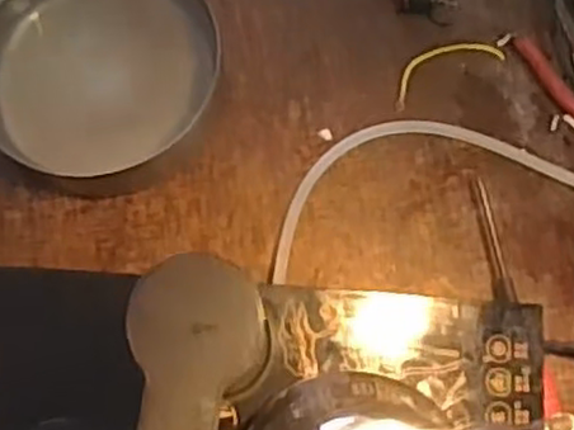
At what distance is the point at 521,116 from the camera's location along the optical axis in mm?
633

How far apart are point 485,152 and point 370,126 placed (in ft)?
0.28

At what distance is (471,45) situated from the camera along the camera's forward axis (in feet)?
2.11

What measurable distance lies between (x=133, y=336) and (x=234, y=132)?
291 millimetres

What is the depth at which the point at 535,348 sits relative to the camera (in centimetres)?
55.7

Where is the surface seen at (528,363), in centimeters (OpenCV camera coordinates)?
(15.1, 9.0, 55.6)

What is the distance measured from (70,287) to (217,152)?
5.34 inches

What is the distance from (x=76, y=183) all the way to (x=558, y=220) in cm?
34.0

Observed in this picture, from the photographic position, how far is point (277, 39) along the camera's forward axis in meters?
0.64

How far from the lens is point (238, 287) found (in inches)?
14.09

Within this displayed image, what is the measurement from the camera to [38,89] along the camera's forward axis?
593 mm

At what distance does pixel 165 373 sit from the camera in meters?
0.35

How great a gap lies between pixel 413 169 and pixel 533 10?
0.16 meters

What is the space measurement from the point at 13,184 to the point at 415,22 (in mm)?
317

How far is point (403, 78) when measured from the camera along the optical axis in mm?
635

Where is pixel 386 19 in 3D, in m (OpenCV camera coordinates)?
(0.076, -0.150, 0.646)

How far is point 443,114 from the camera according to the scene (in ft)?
2.07

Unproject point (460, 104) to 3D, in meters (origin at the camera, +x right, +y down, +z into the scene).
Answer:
(0.128, -0.083, 0.633)
